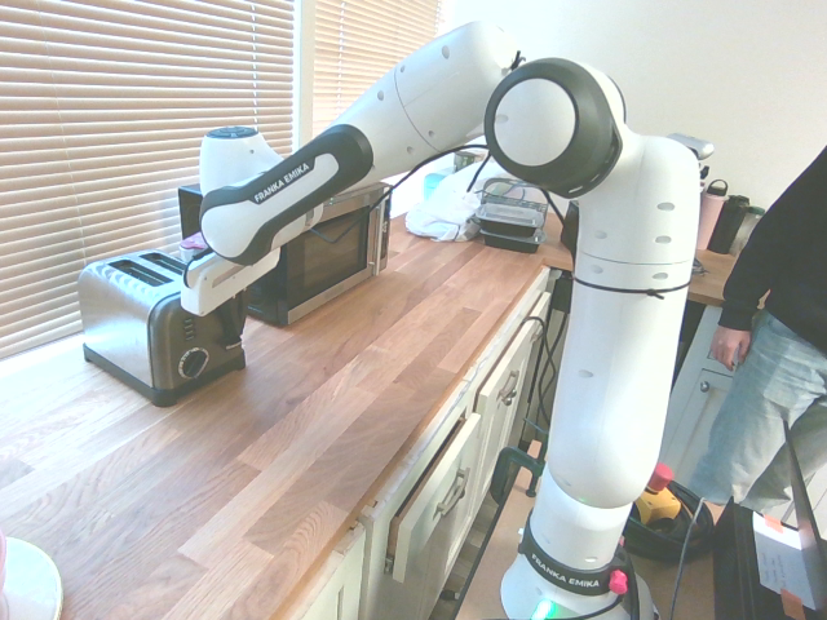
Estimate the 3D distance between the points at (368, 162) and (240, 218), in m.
0.17
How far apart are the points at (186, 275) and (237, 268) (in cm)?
9.3
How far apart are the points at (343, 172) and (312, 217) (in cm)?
17.1
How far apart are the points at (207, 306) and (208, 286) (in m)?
0.03
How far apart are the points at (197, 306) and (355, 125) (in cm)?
37.5
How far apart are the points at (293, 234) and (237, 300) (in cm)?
21.9
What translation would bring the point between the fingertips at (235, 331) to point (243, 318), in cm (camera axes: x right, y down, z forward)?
1.8, -2.3, -1.5
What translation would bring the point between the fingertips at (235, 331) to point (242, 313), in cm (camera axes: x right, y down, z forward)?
2.0, -3.2, -2.5
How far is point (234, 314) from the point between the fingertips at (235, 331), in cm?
5.5
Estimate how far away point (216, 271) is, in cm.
74.2
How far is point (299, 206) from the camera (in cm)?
57.3
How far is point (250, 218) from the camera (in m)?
0.59
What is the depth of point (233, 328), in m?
0.87
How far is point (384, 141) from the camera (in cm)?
53.9
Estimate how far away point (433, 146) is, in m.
0.55
